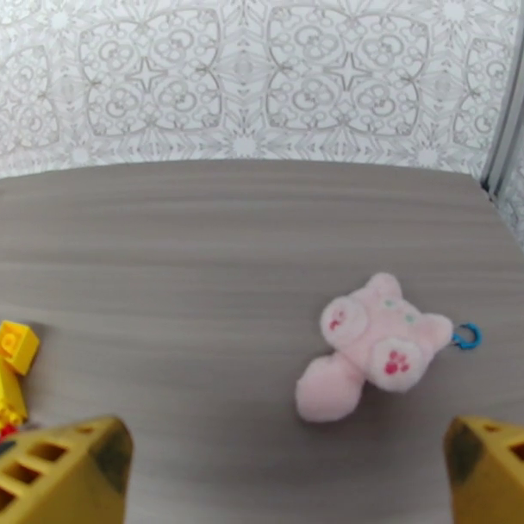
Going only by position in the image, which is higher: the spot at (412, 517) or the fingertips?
The fingertips.

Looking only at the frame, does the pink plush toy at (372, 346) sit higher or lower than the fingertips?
Higher.

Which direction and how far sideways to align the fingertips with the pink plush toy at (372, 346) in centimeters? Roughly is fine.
Right by 4 cm.

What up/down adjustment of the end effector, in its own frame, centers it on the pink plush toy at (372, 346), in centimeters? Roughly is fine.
Down by 4 cm.

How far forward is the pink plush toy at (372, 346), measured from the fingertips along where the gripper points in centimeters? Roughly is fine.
9 cm.

